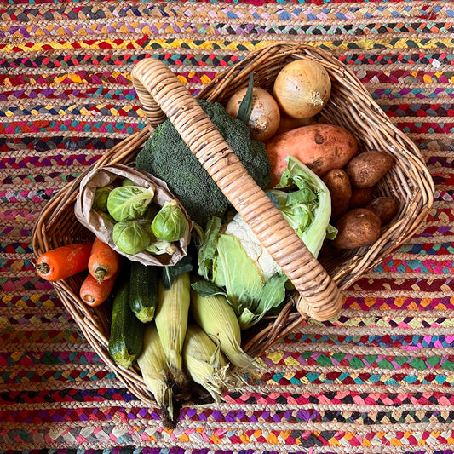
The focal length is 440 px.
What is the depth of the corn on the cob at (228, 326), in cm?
80.4
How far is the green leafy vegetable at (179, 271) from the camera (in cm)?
82.3
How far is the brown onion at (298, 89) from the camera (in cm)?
90.4
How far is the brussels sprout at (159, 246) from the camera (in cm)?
78.2
